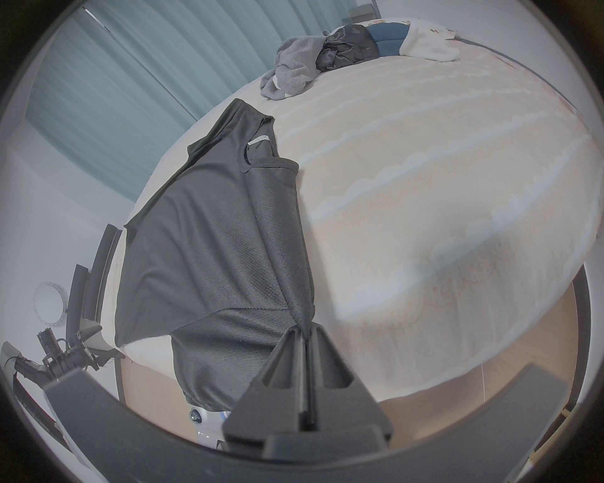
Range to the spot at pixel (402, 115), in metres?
The camera is 0.141 m from the spot at pixel (402, 115).
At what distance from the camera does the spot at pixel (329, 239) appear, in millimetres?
Close to 122 mm.
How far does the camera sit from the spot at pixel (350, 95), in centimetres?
Approximately 20.0 cm.
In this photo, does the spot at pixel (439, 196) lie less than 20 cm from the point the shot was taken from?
Yes
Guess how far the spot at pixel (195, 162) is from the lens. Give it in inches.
Maybe 11.4 in.
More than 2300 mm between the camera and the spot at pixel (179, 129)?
No
